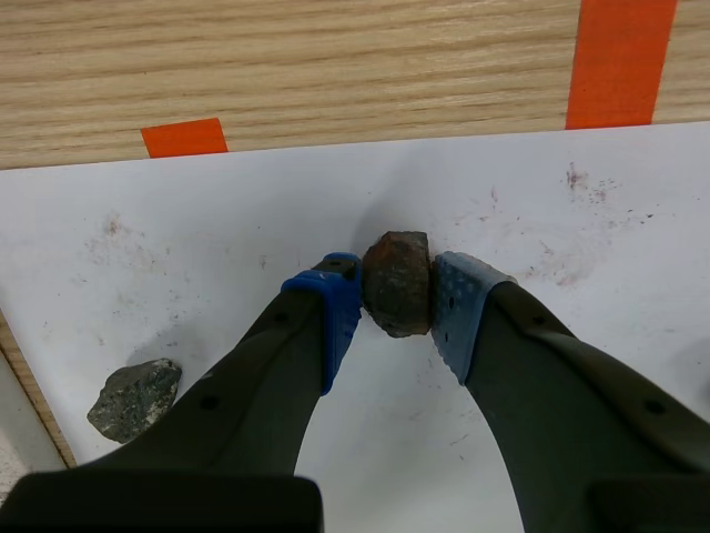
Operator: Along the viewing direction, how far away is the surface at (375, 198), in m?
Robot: 0.113 m
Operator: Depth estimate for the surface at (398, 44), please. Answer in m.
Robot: 0.097 m
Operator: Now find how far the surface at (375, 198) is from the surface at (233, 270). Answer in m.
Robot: 0.045 m
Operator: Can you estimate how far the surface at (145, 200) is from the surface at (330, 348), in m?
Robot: 0.063 m
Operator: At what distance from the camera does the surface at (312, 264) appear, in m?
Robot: 0.121 m
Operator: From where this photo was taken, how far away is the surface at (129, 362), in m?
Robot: 0.137 m
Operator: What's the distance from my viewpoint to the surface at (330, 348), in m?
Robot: 0.118 m
